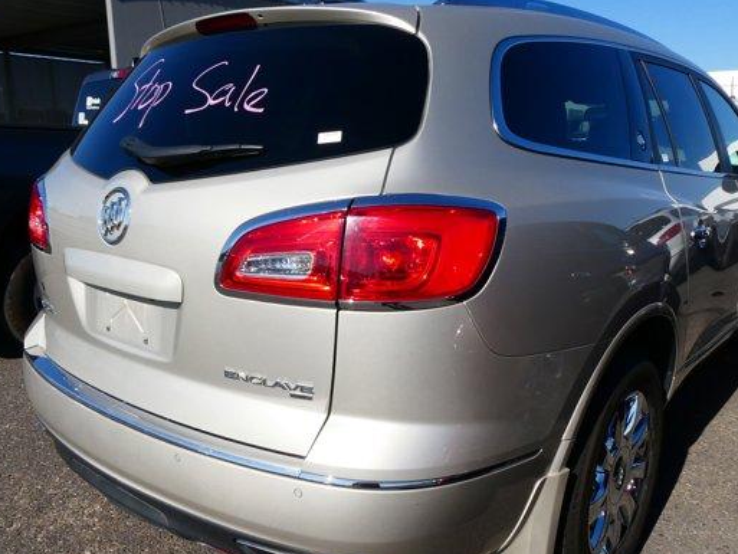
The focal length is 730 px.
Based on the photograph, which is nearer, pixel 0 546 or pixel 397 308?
pixel 397 308

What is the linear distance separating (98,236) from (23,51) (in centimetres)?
2601

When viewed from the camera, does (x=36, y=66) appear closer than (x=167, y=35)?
No

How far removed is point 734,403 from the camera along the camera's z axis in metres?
4.08

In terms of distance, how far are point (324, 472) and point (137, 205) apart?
0.85 metres

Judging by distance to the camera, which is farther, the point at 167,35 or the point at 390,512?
the point at 167,35

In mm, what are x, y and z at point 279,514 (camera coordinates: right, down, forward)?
(-200, 531, 1626)

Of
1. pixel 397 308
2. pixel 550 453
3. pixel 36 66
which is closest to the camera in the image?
pixel 397 308

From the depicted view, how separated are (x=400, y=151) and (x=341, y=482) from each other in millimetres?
744

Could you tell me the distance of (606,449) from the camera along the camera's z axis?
2197 mm

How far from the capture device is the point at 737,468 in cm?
327

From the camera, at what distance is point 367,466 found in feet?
5.16

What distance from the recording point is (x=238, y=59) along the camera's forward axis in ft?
6.86

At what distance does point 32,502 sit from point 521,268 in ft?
7.11

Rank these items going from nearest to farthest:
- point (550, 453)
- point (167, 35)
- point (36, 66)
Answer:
point (550, 453), point (167, 35), point (36, 66)

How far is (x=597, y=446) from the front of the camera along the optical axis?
6.80 feet

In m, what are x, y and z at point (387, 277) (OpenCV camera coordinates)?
(0.04, 0.00, 1.58)

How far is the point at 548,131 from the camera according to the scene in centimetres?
202

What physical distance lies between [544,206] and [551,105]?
422mm

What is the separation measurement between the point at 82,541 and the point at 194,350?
1218 millimetres

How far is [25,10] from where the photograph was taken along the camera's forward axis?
17.3m

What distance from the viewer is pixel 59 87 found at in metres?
25.9

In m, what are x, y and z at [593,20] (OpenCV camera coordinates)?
(0.81, -0.93, 2.67)
